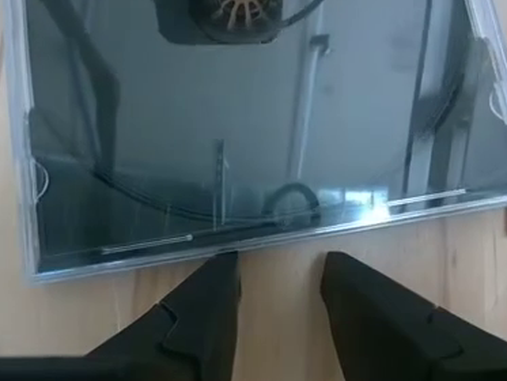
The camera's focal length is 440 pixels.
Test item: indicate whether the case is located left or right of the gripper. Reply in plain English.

The case is positioned to the gripper's left.

